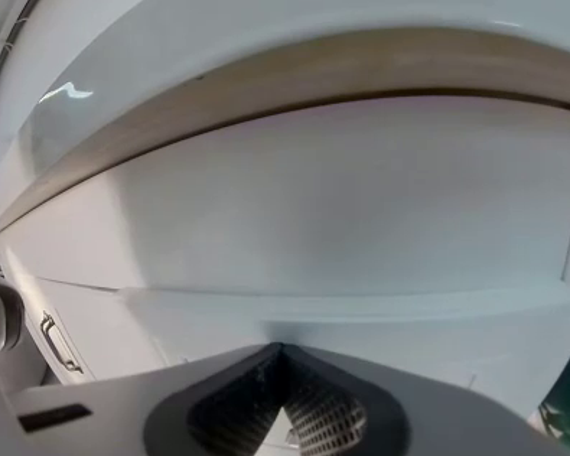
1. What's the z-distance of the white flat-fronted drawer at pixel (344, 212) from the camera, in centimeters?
About 8.9 centimeters.
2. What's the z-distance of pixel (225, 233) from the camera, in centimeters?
About 10.6 centimeters.
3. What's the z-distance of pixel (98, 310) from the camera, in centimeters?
About 16.3 centimeters.
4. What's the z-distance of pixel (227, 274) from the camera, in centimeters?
About 11.6 centimeters.
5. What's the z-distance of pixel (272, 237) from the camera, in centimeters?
About 10.0 centimeters.
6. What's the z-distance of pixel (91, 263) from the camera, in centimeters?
About 14.8 centimeters.
